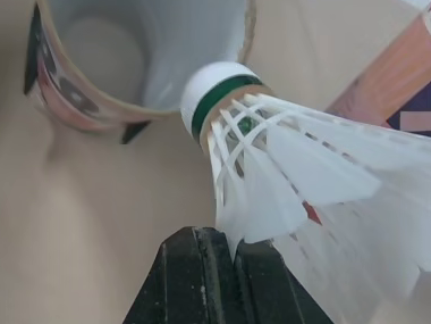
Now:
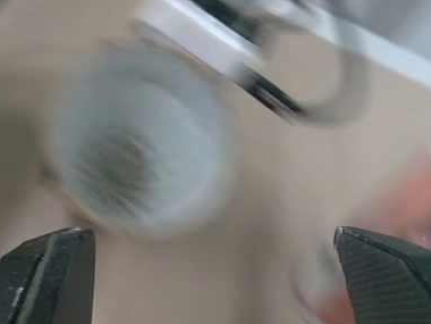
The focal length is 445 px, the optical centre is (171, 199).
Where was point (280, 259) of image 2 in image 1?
hidden
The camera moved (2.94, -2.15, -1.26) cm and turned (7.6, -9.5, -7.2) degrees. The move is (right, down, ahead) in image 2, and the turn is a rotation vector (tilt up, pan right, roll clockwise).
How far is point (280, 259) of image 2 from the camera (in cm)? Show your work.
In image 1: hidden, so can't triangulate
Estimated depth ~ 31.7 cm
